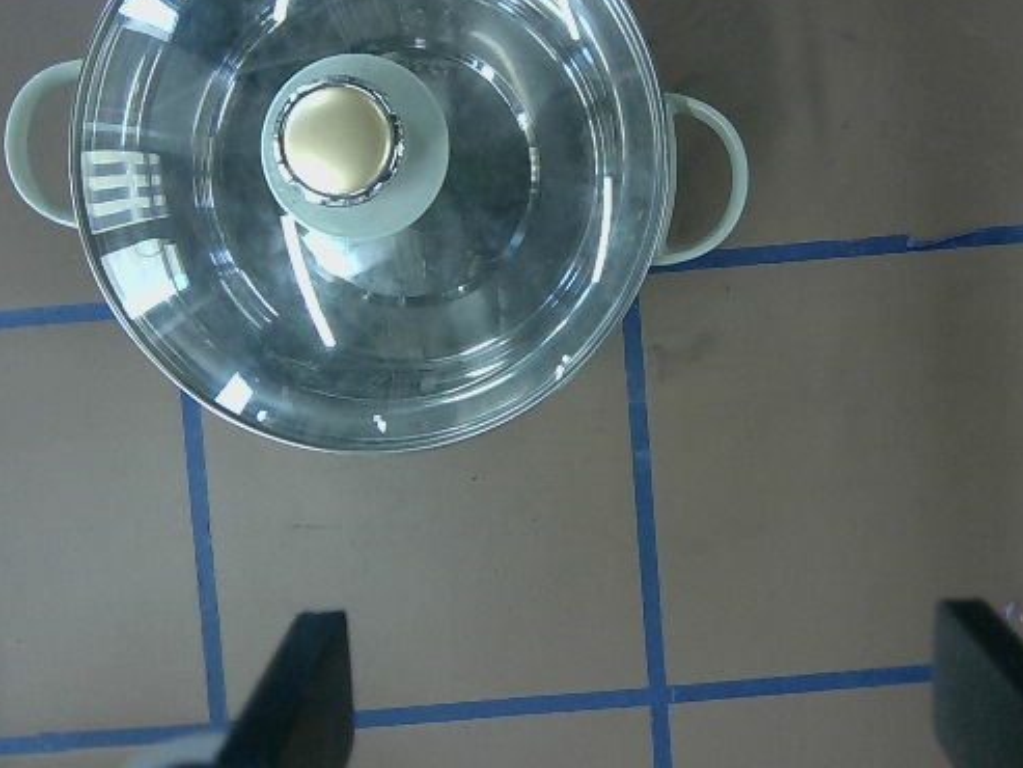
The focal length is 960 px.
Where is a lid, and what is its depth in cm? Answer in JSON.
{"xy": [372, 171], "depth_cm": 32.5}
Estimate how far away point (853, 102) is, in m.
0.518
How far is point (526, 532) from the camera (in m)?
0.526
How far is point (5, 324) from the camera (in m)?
0.522
